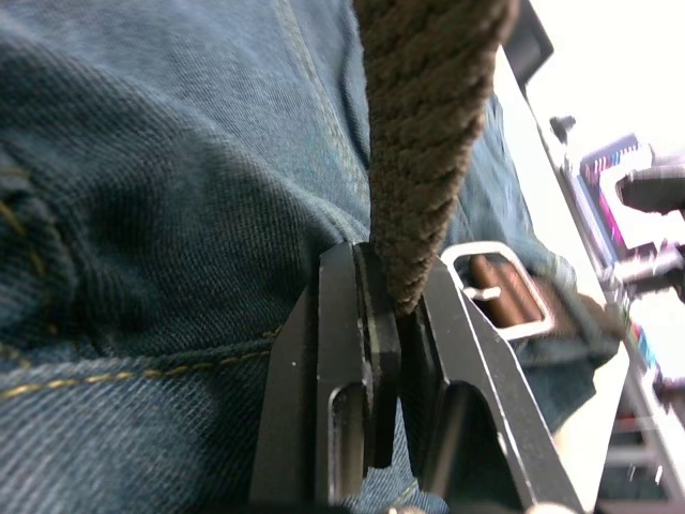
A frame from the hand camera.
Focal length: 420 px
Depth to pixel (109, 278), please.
~6.7 cm
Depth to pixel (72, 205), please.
~6.4 cm
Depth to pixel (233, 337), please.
~8.3 cm
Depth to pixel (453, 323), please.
~6.5 cm
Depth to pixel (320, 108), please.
~14.4 cm
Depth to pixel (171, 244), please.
~7.5 cm
